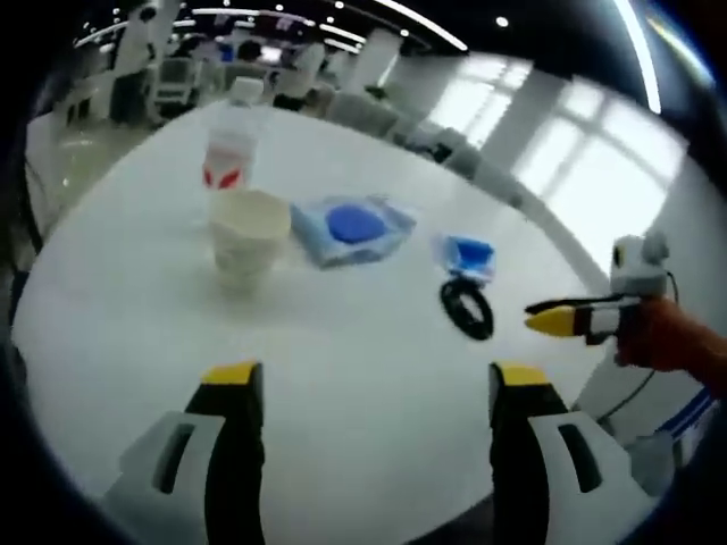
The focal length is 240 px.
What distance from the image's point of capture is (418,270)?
373 mm

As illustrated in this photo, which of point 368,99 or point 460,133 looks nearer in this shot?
point 368,99

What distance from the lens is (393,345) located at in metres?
0.251

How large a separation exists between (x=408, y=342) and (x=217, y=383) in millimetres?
219

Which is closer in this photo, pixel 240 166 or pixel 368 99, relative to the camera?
pixel 240 166

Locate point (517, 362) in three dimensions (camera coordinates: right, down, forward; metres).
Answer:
(0.235, 0.155, 0.321)

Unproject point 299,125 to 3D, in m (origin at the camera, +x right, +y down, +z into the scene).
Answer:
(-0.244, -0.468, 0.673)

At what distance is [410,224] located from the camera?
1.393ft

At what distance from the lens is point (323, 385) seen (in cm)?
18.7

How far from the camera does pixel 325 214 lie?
34.7 cm

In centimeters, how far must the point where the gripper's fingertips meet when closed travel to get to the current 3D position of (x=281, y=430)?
10.1

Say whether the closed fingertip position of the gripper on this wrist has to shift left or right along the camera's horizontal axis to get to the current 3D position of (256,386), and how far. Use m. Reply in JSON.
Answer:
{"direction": "left", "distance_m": 0.047}

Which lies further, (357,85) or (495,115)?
(357,85)

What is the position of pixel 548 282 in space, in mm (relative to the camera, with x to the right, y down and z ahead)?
(623, 53, 697)

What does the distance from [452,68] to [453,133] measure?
220.3cm

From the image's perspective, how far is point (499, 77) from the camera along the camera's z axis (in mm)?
2420

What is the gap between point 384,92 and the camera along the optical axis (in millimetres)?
2824

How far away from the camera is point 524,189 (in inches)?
88.74

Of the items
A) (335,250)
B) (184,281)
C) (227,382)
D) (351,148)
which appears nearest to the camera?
(227,382)

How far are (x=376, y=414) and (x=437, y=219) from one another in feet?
1.590

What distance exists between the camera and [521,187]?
2.278 meters

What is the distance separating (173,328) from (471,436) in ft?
1.026

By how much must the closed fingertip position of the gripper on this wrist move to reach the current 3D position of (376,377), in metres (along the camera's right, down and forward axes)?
(0.006, 0.055, 0.090)

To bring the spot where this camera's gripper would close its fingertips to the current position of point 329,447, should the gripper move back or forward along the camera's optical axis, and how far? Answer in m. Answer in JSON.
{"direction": "forward", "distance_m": 0.024}

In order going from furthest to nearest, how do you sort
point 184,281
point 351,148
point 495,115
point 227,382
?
1. point 495,115
2. point 351,148
3. point 184,281
4. point 227,382

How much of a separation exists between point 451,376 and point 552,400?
0.661 ft

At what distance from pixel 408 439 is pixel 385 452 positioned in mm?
27
